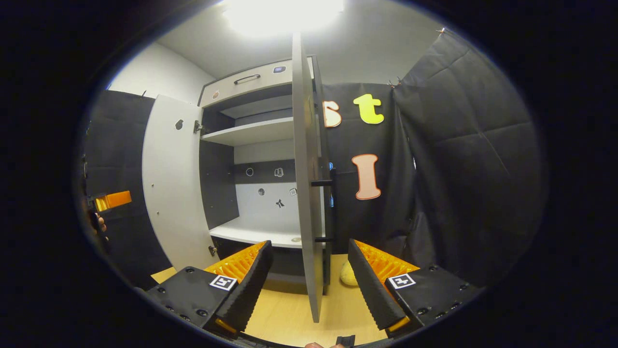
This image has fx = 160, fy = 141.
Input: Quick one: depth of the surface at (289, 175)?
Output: Seen from the camera, the surface at (289, 175) lies at a depth of 73.5 centimetres.
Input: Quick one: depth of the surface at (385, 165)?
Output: Seen from the camera, the surface at (385, 165) lies at a depth of 94.2 centimetres.
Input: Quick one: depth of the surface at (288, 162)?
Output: Seen from the camera, the surface at (288, 162) lies at a depth of 74.0 centimetres.
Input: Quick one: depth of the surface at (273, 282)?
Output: Seen from the camera, the surface at (273, 282) lies at a depth of 55.9 centimetres.
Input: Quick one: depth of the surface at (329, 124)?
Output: Seen from the camera, the surface at (329, 124) lies at a depth of 95.7 centimetres.
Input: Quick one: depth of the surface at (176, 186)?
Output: Seen from the camera, the surface at (176, 186) lies at a depth of 40.2 centimetres.
